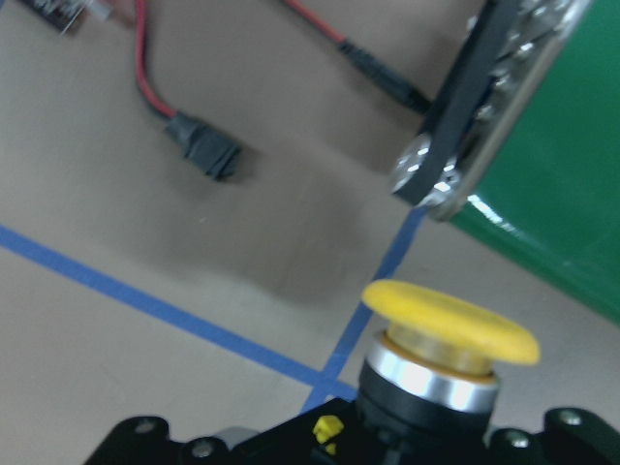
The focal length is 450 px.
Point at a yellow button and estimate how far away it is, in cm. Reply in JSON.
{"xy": [450, 320], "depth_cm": 11.9}
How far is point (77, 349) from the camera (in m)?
0.24
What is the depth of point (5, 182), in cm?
22.9
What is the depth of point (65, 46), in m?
0.22
